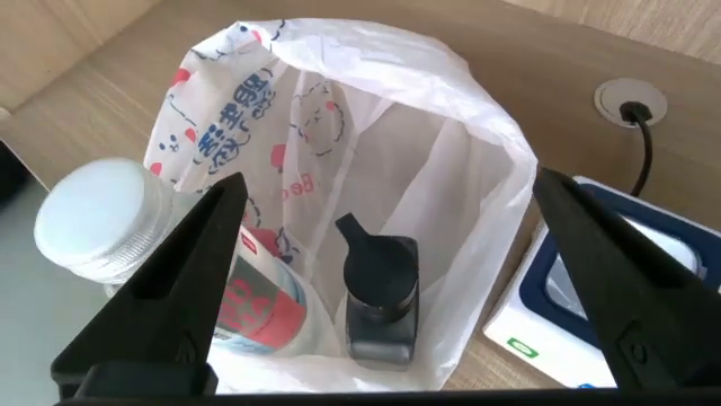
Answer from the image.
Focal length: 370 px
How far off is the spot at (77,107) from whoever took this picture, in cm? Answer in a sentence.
The spot at (77,107) sits 44.5 centimetres from the camera.
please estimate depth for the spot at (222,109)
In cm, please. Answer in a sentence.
Measured from the camera, the spot at (222,109) is 34.0 centimetres away.
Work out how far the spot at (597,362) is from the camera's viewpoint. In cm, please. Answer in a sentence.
The camera sees the spot at (597,362) at a depth of 19.8 centimetres.
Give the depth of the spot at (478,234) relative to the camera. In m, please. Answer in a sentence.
The spot at (478,234) lies at roughly 0.232 metres from the camera.
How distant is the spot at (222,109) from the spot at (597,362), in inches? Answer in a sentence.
The spot at (597,362) and the spot at (222,109) are 13.3 inches apart.
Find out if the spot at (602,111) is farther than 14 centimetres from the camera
Yes
